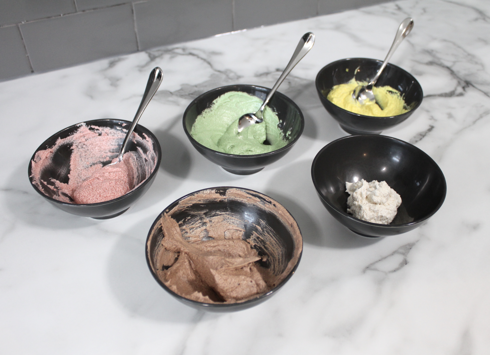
Input: How far away from the viewer does the spoon in pink frosting at (142,106) sit (cm)? Number only.
Output: 61.9
Input: i need the depth for the spoon in yellow frosting at (368,88)
Give it in cm. Number only.
Output: 74.3
Input: Which is at a greater distance from the camera, the black ceramic bowl at (243,217) or the metal spoon at (293,62)?
Output: metal spoon
Input: Measure the width of the black ceramic bowl at (243,217) from the image. Give it in cm. Number only.
Output: 15.7
